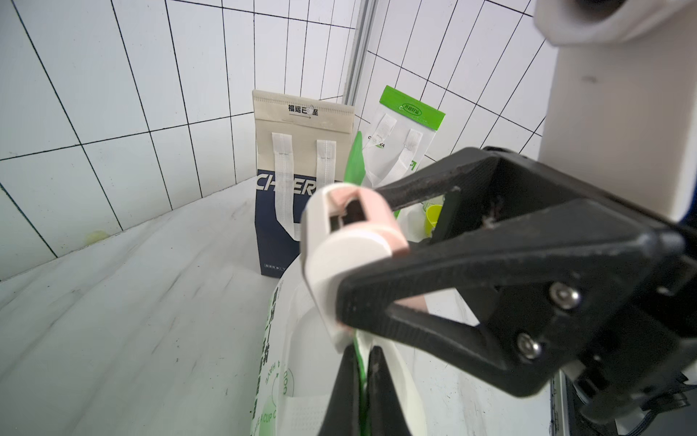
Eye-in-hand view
(1) Where along the depth axis is the point at 292,142, counting from the camera?
Solution: 30.5 centimetres
(2) How far off is the point at 186,274 from whoever took this picture?
Solution: 37.1 centimetres
(3) Out of the point at 390,319 and the point at 218,314, which is closer in?
Solution: The point at 390,319
(4) Find the distance between the point at 423,339 and the camera.
Solution: 7.9 centimetres
(5) From the camera's point of view, is the point at 111,192 more than 20 centimetres away?
Solution: Yep
(6) Find the distance between the point at 85,345 and the camera.
Solution: 28.2 centimetres
(7) What's the spatial distance between the point at 186,274 and the point at 292,142?
Solution: 25.5 centimetres
(8) What distance separates the point at 423,339 from the point at 111,192?
Solution: 50.9 centimetres
